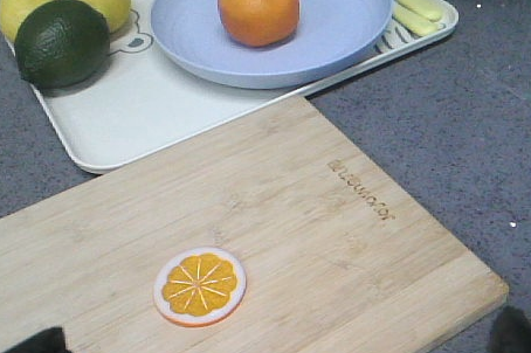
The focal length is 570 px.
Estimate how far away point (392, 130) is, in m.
0.459
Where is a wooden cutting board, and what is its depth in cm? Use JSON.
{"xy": [360, 282], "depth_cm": 35.6}
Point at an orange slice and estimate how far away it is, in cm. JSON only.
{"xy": [199, 286], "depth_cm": 35.5}
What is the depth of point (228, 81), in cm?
48.9
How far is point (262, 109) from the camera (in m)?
0.469
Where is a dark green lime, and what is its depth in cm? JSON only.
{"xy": [61, 45], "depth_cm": 48.0}
